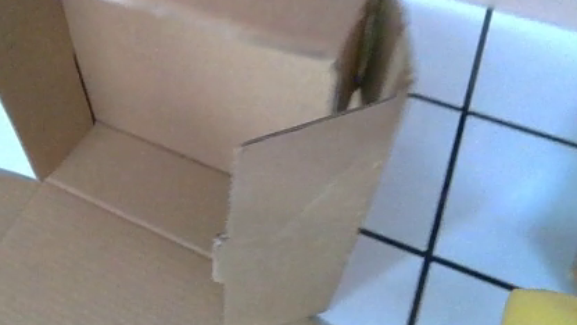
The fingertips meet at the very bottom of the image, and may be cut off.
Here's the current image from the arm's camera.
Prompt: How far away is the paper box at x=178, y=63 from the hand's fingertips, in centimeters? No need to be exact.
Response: Approximately 17 cm.

